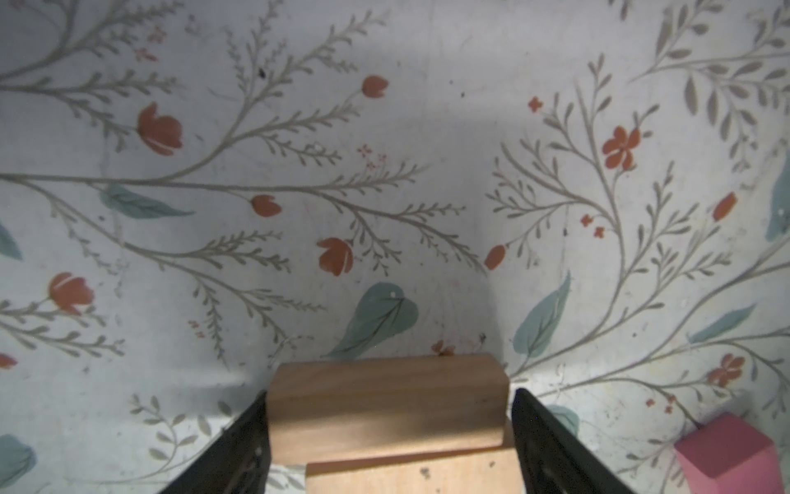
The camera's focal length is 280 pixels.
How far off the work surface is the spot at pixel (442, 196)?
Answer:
0 millimeters.
